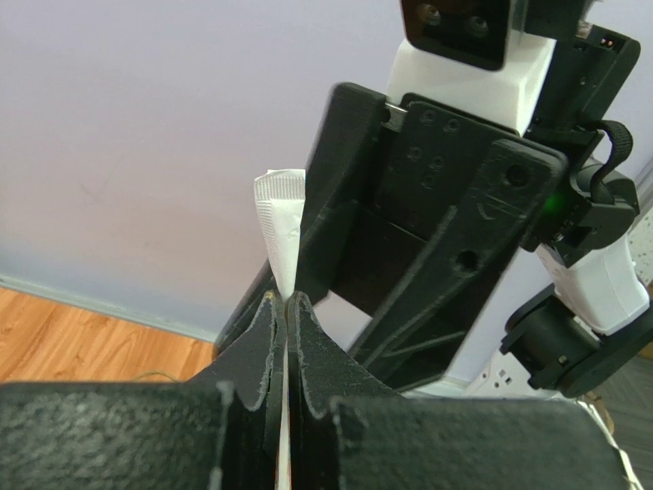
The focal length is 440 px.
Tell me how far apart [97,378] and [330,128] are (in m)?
0.656

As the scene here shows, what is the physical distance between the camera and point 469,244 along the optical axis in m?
0.155

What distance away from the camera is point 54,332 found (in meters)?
0.699

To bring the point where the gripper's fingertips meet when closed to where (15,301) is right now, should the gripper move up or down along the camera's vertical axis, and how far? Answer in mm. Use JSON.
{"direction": "down", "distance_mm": 78}

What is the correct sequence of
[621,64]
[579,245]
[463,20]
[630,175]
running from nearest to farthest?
[463,20] < [621,64] < [579,245] < [630,175]

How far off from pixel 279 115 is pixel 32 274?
1.863 feet

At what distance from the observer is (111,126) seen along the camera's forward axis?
0.655 m

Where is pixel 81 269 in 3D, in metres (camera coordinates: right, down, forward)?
(-0.459, 0.046, 0.786)

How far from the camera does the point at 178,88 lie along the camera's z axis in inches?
24.76

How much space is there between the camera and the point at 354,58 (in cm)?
61.4

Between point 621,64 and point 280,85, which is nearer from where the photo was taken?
point 621,64

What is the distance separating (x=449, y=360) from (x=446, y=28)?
0.131 meters

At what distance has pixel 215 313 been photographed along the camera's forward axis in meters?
0.839

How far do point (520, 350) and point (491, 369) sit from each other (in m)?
0.048

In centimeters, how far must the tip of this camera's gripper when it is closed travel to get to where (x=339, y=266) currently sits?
6.6

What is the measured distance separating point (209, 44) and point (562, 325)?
55.6 centimetres

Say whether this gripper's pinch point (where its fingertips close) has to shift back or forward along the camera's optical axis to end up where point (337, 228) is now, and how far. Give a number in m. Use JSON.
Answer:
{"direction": "forward", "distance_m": 0.038}

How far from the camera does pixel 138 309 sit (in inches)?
32.78

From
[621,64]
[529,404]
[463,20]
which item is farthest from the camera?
[621,64]

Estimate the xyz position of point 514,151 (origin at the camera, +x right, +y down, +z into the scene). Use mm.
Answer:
(61, -31, 151)

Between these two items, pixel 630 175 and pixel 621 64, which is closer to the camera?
pixel 621 64

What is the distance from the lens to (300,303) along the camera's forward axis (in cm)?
13.0

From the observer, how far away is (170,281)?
0.802 metres

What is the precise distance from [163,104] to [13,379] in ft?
1.529

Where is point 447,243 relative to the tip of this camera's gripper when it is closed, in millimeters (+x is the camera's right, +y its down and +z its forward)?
(55, -21, 9)

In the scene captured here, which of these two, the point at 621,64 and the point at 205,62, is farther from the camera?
the point at 205,62

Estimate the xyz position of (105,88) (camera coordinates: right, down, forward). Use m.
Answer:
(-0.327, -0.233, 0.627)
